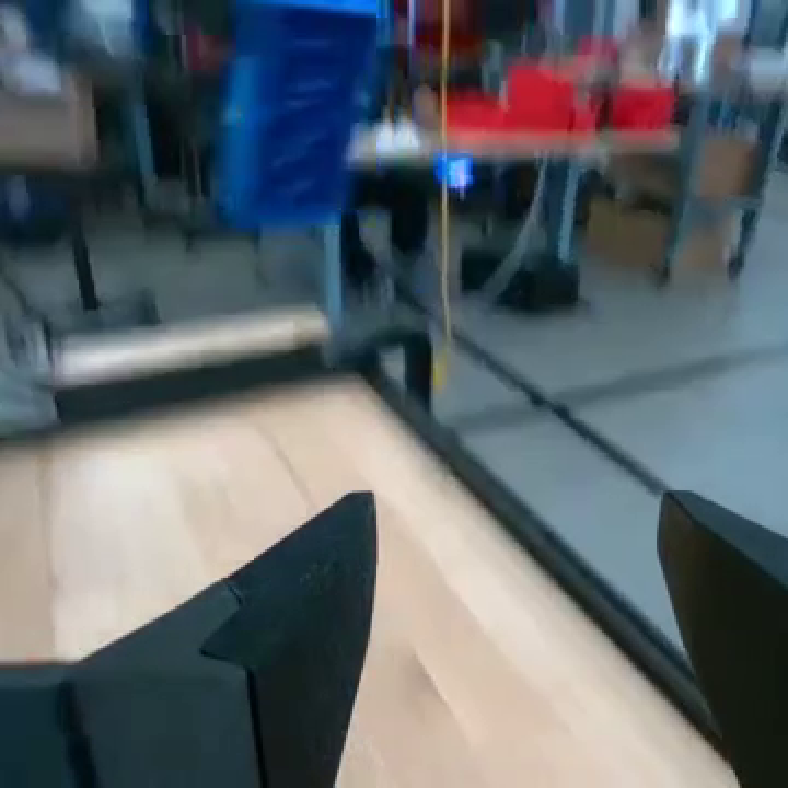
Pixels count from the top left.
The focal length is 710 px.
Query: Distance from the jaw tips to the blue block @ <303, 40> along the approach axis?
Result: approximately 11.2 centimeters
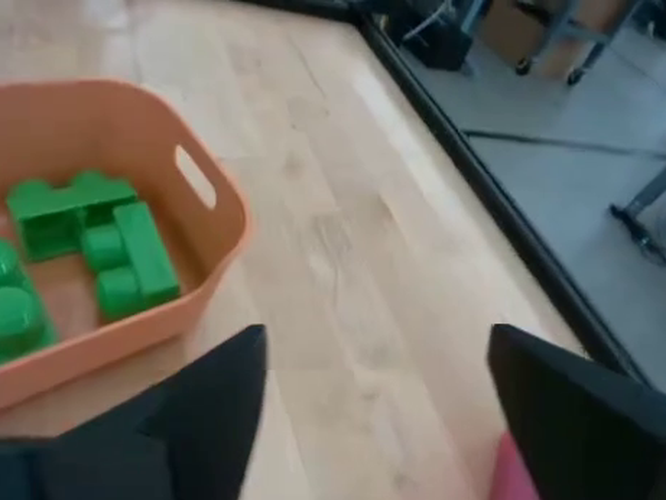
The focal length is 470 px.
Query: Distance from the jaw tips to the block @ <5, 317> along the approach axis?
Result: approximately 8.0 centimeters
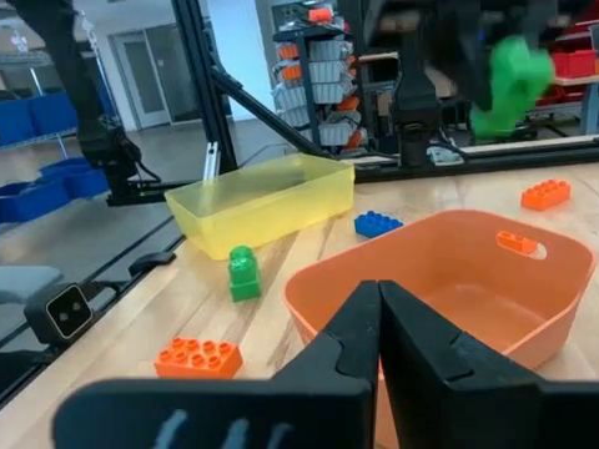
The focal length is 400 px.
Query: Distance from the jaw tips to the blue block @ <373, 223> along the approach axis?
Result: approximately 39.3 centimeters
